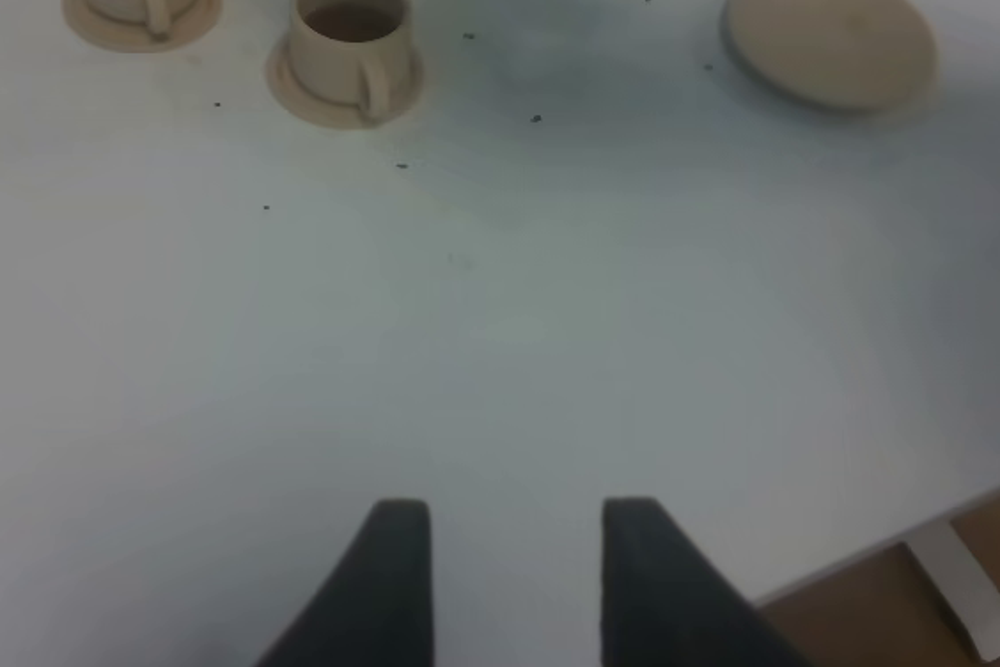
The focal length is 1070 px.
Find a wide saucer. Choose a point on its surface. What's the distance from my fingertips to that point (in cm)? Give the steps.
Where the fingertips would meet: pixel (525, 520), depth ~ 12.4 cm
Wide saucer: pixel (832, 36), depth ~ 54.2 cm
Ahead = object depth - fingertip depth = 54.2 - 12.4 = 41.8 cm
Right of the fingertips ~ 16.5 cm
Down from the fingertips ~ -14.1 cm
Distance = sqrt(ahead**2 + right**2 + down**2) = sqrt(41.8**2 + 16.5**2 + (-14.1)**2) = 47.1 cm
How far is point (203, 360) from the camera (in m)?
0.39
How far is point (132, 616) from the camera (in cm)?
33.3
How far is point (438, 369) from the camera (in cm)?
40.0
